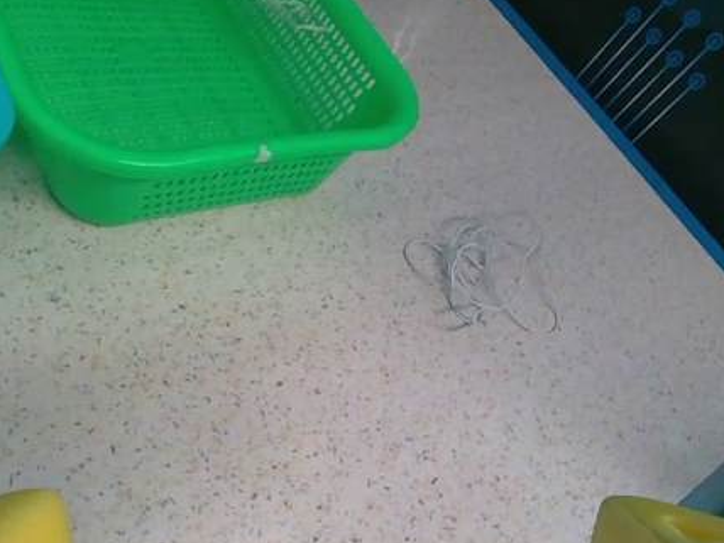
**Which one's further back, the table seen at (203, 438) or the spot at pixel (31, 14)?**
The spot at pixel (31, 14).

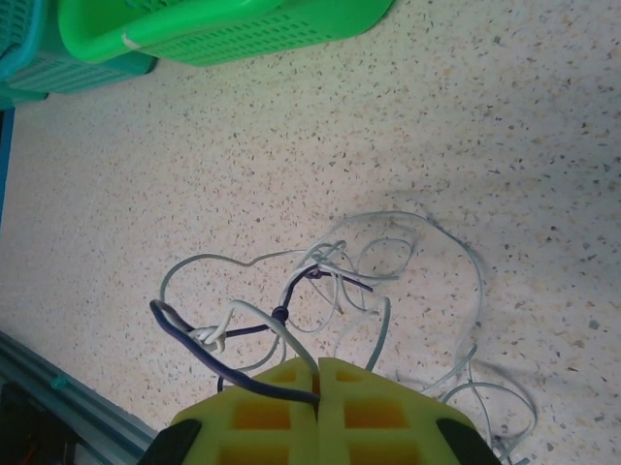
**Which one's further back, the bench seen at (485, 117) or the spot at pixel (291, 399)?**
The bench seen at (485, 117).

